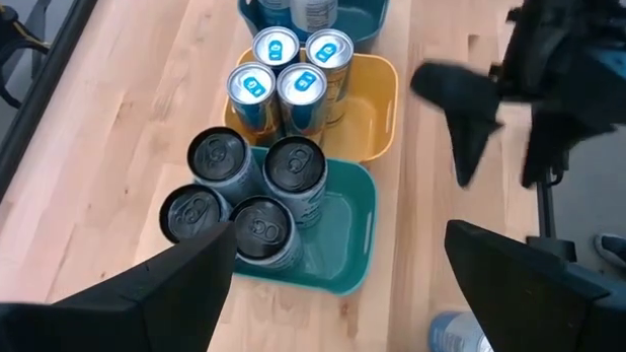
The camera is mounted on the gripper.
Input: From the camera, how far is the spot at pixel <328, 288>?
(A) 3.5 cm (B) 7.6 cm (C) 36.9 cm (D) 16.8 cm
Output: (C)
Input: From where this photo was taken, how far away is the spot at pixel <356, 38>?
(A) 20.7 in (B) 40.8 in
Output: (A)
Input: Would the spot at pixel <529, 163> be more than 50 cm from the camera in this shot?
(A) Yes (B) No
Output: (B)
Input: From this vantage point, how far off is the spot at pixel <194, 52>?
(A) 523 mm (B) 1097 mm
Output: (A)
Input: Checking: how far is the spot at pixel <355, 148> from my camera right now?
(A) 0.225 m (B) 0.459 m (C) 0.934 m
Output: (B)
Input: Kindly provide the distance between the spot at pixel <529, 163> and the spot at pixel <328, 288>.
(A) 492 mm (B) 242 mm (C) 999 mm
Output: (B)
